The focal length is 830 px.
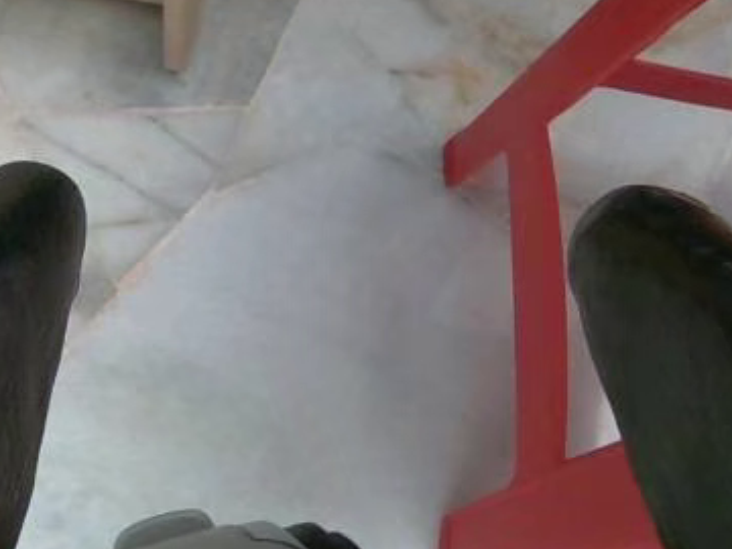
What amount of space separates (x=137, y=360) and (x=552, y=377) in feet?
0.85

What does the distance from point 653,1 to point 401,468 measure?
0.32 metres

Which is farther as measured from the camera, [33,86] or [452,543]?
[33,86]

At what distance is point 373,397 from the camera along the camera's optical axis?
565 mm

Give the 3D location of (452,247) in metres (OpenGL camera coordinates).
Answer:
(0.061, 0.021, -0.616)

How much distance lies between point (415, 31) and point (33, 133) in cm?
31.8

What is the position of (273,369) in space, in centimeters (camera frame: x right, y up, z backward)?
(-6.3, -6.2, -55.6)

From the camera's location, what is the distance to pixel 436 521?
0.55 metres

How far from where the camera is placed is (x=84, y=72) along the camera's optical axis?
595 mm

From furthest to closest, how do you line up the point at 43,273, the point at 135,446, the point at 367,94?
the point at 367,94, the point at 135,446, the point at 43,273

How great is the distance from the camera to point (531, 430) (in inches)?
18.16

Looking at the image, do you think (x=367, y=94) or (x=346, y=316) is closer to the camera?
(x=346, y=316)

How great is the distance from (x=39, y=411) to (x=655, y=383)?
0.07 meters

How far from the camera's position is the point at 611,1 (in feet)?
1.47

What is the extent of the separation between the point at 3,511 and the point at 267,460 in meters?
0.47

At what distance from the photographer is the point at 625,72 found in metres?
0.56

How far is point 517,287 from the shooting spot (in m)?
0.50

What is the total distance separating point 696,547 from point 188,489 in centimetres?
46.9

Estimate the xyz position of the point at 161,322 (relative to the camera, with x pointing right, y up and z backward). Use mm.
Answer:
(-138, -32, -549)

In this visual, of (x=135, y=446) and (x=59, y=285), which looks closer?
(x=59, y=285)

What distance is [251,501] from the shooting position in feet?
1.72

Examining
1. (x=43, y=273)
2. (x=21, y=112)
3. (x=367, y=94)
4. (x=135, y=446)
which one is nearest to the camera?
(x=43, y=273)

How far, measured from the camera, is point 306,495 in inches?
21.02
